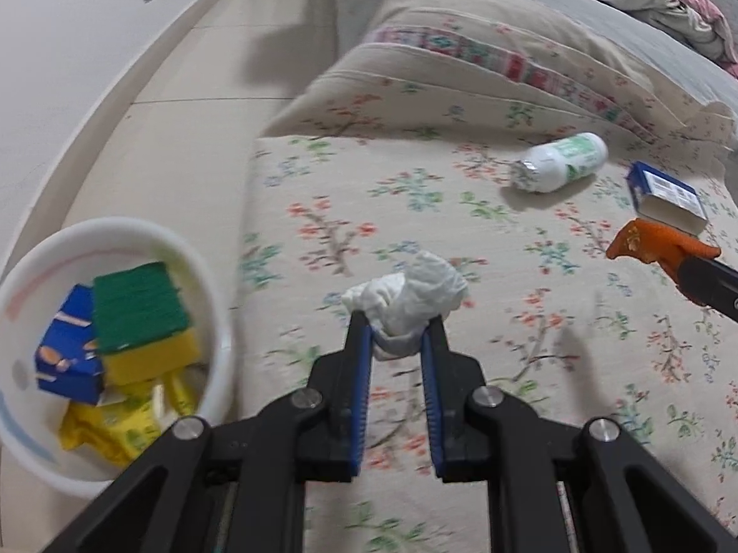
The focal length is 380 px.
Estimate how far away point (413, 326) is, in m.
0.109
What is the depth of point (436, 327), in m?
0.106
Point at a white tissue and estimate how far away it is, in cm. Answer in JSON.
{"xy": [398, 306], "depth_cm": 10.9}
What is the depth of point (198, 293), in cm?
21.3
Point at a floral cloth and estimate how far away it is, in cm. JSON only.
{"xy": [388, 162], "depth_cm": 28.6}
